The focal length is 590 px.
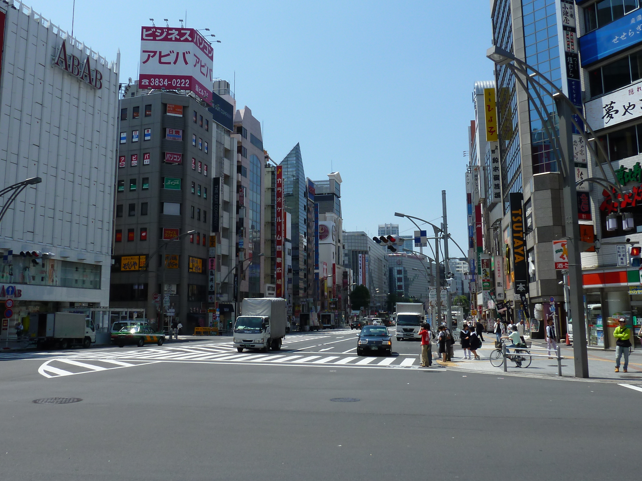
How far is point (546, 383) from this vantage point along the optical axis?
18.1 meters

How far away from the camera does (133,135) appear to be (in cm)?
7459

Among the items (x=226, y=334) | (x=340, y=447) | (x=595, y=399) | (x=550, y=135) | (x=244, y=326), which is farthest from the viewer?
(x=226, y=334)

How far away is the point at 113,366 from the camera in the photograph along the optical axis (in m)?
23.4

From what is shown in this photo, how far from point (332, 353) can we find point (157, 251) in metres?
25.7

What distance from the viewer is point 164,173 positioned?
73.6 m

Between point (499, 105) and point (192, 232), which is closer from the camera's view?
point (192, 232)

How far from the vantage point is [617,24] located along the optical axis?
30877 mm

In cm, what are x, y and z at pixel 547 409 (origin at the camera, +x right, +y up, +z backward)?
(473, -352, -1252)

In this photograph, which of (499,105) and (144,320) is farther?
(499,105)

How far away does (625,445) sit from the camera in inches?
349

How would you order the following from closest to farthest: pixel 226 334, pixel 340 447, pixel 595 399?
pixel 340 447
pixel 595 399
pixel 226 334

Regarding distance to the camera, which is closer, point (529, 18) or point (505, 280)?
point (529, 18)

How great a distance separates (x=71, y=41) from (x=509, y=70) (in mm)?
40277

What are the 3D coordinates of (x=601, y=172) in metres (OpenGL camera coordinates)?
(15.13, 3.71, -31.92)

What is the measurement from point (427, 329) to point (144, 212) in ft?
182

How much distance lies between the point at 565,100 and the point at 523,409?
11.4m

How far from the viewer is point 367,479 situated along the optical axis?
698 cm

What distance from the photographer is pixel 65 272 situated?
54533mm

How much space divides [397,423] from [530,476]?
12.6ft

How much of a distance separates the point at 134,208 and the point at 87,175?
16.5 meters

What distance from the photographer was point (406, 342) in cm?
5015

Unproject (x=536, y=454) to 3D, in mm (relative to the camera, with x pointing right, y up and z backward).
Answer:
(2966, -2942, -8300)
